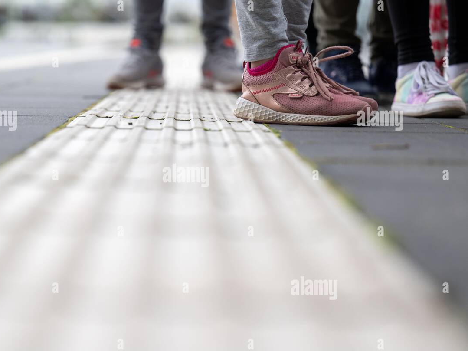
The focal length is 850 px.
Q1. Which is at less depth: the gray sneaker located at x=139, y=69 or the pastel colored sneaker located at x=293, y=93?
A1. the pastel colored sneaker

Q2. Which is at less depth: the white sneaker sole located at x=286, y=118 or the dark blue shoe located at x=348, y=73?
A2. the white sneaker sole

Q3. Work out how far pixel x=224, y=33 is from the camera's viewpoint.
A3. around 213.4 cm

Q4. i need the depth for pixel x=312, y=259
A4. around 82.7 cm

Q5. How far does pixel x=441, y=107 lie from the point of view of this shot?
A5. around 142.7 cm

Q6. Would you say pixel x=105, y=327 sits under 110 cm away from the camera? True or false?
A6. true

